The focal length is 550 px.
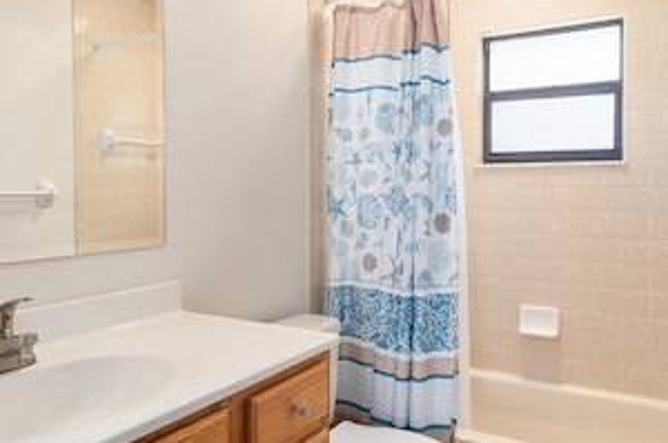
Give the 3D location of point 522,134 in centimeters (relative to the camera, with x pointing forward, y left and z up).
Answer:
(261, -91, 42)

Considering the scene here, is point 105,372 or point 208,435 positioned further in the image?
point 105,372

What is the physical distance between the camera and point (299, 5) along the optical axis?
85.7 inches

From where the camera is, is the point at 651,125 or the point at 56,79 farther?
the point at 651,125

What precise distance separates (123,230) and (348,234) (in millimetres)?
906

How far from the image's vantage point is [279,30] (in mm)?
2073

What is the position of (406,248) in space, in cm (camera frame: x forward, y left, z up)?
(208, -28, -9)

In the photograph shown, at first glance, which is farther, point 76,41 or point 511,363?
point 511,363

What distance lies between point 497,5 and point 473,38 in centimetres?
19

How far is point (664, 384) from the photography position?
229cm

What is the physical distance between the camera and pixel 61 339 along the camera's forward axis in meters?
1.36

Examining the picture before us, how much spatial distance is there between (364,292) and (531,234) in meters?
0.91

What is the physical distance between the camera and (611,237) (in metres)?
2.37

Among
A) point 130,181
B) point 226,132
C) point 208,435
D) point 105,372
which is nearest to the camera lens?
point 208,435

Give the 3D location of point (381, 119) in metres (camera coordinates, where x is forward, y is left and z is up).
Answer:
(2.12, -0.19, 0.40)

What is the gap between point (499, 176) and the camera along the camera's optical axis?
262 cm

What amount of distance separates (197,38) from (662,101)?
1872mm

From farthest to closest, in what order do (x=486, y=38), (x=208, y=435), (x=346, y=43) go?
(x=486, y=38), (x=346, y=43), (x=208, y=435)

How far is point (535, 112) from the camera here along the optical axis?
8.44 feet

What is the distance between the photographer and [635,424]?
91.7 inches

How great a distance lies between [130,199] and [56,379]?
0.53 meters

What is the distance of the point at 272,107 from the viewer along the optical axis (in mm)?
2051

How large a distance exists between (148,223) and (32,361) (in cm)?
50
